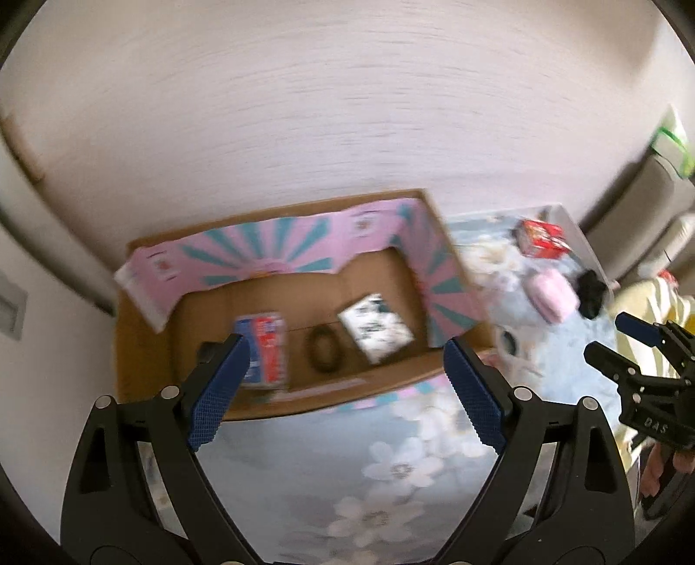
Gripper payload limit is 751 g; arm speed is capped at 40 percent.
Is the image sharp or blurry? Somewhat blurry
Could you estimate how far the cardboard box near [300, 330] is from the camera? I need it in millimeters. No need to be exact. 291 millimeters
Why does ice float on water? Ice is less dense than liquid water.
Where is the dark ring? In the open cardboard box
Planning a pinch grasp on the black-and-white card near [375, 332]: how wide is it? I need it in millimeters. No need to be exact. 56 millimeters
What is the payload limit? 751 g
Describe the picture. Black gripper fingers with blue pads reach toward an open cardboard box holding a few small items on a floral surface, with more items to the right and another gripper at the right edge.
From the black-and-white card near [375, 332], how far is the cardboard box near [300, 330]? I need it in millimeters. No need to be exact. 82 millimeters
